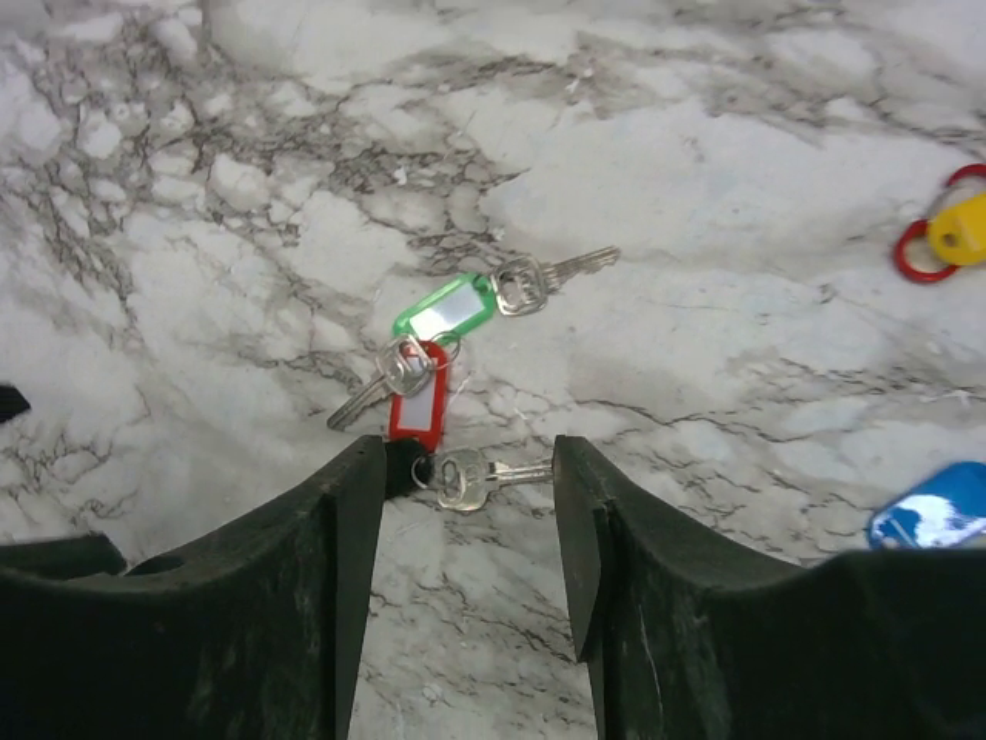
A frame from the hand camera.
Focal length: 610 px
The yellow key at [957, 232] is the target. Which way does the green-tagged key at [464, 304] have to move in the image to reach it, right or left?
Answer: Right.
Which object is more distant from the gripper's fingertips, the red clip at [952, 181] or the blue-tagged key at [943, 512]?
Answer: The red clip.
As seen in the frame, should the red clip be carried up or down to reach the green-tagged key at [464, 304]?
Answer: Down.
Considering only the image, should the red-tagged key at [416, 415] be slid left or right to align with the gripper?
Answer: Right.
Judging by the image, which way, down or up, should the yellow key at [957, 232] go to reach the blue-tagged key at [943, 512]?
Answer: Down.
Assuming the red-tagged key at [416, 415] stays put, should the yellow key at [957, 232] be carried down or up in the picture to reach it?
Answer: Down.
